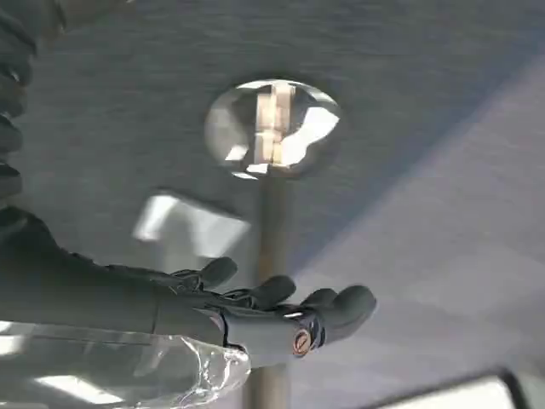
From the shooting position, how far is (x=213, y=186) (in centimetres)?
118.9

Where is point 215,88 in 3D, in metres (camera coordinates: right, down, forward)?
(-0.146, -0.293, 0.929)

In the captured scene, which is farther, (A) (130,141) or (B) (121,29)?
(A) (130,141)

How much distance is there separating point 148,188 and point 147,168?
0.088 m

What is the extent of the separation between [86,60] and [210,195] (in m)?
0.530

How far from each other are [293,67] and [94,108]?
54.1 cm

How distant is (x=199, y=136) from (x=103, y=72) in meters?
0.289

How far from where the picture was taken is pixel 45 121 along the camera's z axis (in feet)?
3.298

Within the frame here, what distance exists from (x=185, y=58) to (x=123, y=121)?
0.273m

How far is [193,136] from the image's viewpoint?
1046 millimetres

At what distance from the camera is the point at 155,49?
0.853 meters

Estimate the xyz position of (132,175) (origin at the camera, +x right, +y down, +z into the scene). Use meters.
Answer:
(-0.444, -0.093, 1.157)

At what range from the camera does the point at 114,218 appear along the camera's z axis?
130.8 centimetres

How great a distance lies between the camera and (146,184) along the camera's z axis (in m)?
1.186

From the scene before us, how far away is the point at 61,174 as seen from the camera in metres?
1.155

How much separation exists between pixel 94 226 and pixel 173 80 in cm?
70.7

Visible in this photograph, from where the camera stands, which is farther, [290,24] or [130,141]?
[130,141]

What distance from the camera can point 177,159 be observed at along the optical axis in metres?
1.108

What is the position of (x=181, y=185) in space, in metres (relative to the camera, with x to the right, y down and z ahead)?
(-0.294, -0.062, 1.188)

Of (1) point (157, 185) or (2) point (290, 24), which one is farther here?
(1) point (157, 185)

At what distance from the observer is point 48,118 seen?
3.277ft
